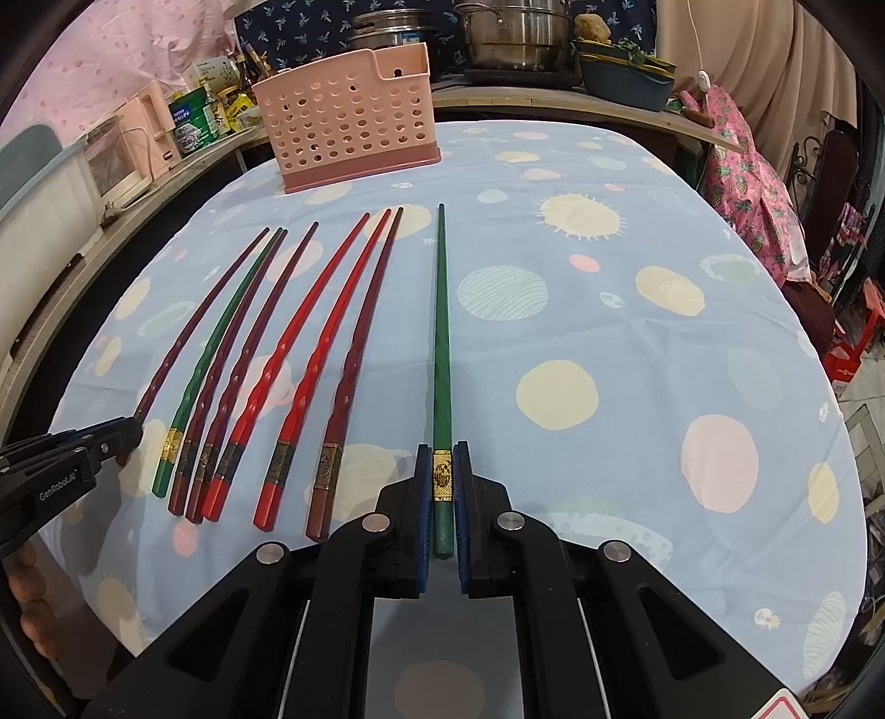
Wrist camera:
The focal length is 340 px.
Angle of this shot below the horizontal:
51°
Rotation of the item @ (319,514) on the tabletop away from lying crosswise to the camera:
81°
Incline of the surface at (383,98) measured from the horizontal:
89°
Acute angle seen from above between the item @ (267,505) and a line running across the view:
72°
